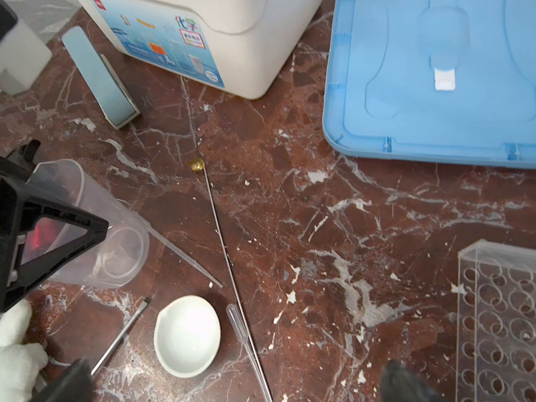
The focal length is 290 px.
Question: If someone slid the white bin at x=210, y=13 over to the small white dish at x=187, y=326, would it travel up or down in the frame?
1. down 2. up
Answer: 1

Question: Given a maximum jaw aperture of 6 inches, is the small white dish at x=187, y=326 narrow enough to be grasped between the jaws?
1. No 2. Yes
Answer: 2

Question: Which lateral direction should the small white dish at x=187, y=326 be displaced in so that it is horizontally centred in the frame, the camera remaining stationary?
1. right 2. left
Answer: 1

